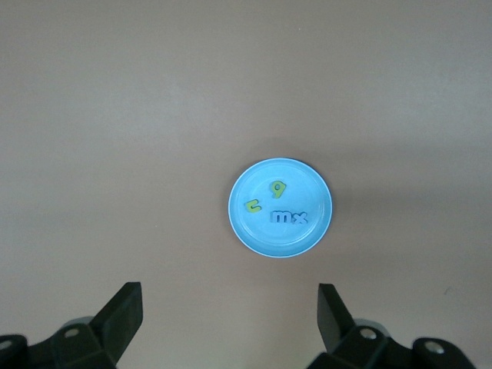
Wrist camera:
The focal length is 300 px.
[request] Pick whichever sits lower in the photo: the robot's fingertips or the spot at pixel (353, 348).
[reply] In the photo, the spot at pixel (353, 348) appears lower than the robot's fingertips.
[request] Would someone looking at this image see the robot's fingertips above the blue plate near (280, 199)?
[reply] No.
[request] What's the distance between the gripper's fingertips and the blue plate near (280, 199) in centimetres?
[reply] About 43.9 centimeters straight-line.
